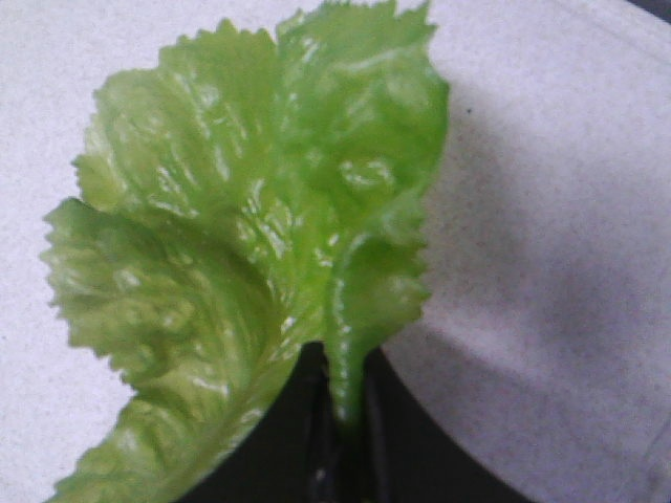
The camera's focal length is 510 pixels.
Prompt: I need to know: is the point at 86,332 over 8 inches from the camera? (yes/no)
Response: No

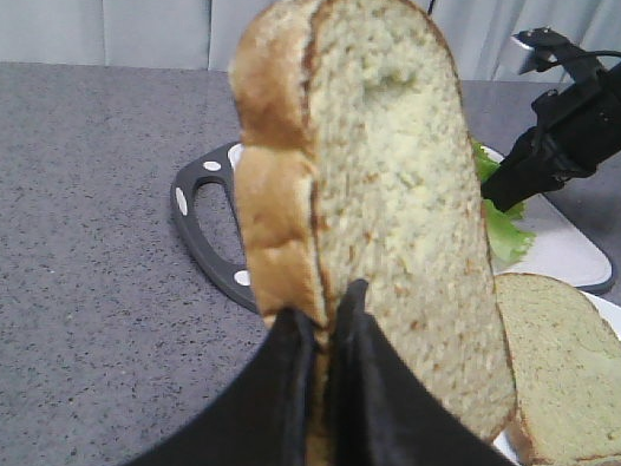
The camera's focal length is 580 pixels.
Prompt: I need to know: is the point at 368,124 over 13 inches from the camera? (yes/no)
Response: No

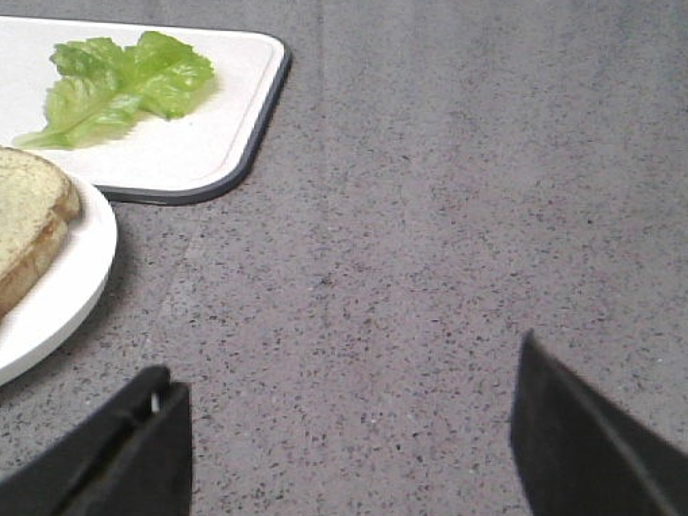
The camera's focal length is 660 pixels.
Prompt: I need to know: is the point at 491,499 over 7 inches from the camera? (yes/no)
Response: Yes

